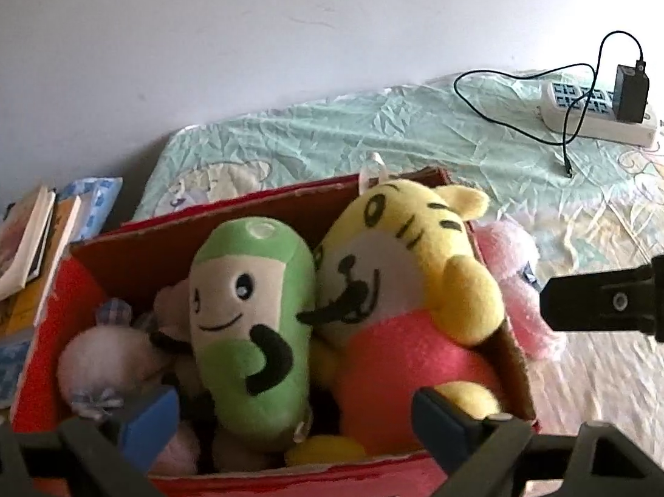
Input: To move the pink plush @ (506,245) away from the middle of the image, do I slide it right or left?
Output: Right
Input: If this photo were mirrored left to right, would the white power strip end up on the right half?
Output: No
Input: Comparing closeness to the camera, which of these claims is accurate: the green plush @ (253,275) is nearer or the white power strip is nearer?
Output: The green plush is nearer
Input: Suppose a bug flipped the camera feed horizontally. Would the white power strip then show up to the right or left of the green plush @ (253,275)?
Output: Left
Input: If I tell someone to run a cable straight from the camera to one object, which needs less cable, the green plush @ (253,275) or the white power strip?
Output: The green plush
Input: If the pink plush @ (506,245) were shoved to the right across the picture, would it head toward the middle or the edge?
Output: The edge
